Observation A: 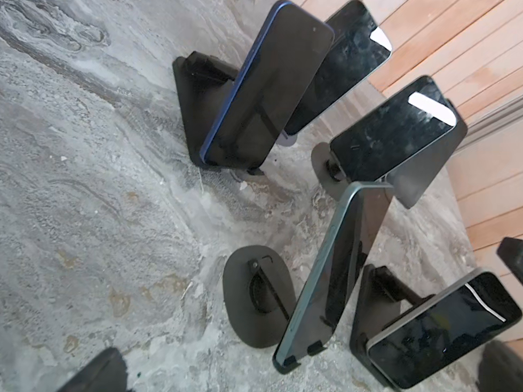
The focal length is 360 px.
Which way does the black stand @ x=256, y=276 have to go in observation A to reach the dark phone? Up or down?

Up.

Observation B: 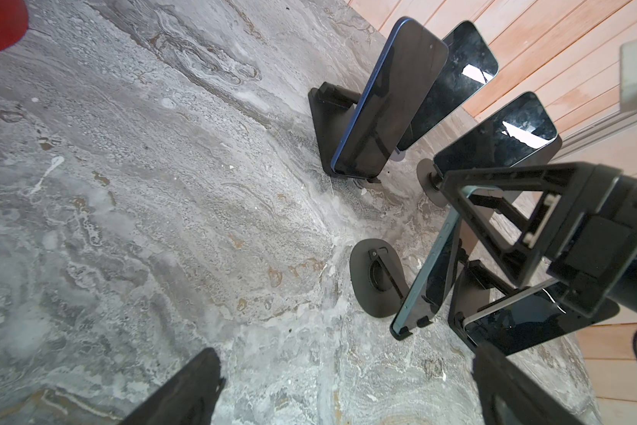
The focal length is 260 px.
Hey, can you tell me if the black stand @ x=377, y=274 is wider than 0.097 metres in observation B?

No.

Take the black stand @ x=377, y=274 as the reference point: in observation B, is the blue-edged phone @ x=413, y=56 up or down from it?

Up.

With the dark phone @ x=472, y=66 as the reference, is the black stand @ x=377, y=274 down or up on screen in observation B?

Down.

